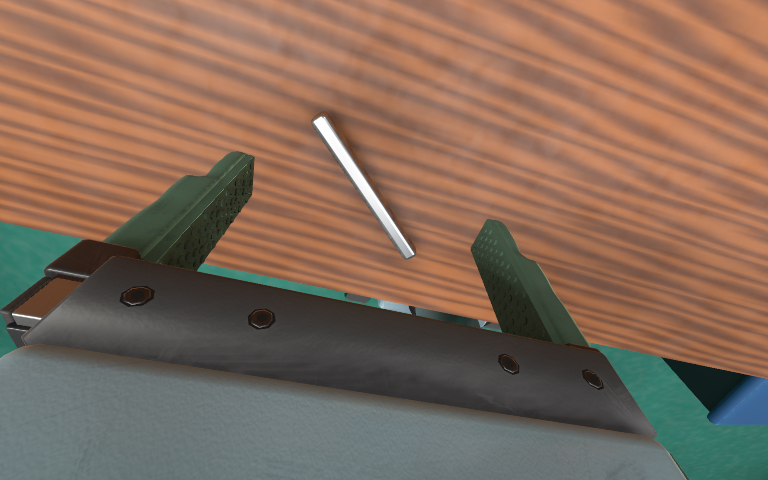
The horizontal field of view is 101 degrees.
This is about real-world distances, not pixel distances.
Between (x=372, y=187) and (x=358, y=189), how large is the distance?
0.012 metres

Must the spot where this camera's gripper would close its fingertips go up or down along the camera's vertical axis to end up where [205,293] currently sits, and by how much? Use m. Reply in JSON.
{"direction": "down", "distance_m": 0.026}

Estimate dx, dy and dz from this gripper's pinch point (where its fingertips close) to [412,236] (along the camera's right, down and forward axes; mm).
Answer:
(34, 12, 171)

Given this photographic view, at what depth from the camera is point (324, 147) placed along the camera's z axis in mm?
273

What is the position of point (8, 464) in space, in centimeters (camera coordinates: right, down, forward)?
(-4.0, 2.4, 3.3)

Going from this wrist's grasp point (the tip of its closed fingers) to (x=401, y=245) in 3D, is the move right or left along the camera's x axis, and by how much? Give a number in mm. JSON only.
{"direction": "right", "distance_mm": 22}

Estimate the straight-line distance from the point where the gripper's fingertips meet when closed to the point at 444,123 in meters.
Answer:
0.149

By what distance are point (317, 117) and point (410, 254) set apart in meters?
0.152

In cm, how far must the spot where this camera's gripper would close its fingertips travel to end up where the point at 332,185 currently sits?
15.1

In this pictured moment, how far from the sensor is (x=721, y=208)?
1.017ft

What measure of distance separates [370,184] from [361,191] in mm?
10

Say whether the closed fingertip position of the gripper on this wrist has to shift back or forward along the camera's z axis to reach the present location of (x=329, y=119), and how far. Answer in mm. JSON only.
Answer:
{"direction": "forward", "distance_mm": 96}

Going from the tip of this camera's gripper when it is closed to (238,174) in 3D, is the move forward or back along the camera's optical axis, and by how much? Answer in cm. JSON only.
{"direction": "back", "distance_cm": 3.1}

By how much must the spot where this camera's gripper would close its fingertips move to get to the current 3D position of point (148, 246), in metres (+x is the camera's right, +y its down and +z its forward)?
(-0.054, 0.018, -0.073)

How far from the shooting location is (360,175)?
271mm

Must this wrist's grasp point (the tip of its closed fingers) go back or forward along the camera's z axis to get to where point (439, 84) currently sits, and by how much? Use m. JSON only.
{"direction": "forward", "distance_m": 0.096}

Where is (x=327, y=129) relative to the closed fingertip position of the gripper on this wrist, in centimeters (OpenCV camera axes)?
(-3.9, -7.1, 9.8)

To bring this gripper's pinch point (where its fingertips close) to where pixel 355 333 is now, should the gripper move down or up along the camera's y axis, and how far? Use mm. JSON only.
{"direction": "down", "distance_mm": 34}

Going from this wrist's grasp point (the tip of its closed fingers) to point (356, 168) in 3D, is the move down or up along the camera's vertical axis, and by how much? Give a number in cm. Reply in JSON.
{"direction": "up", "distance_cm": 4.5}

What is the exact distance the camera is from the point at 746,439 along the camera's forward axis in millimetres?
2147
